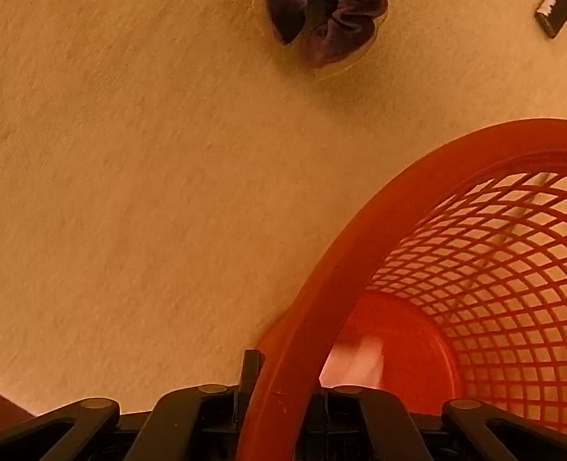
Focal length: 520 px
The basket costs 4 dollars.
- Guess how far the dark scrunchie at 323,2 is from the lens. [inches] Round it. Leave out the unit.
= 9
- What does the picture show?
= A mesh-sided basket sits on a tan surface above a dark gripper, with a dark purplish item near the top edge.
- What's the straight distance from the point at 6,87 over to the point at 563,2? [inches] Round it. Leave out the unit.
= 13
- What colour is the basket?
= Orange-red
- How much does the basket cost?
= 4 dollars
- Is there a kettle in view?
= No, there isn't.
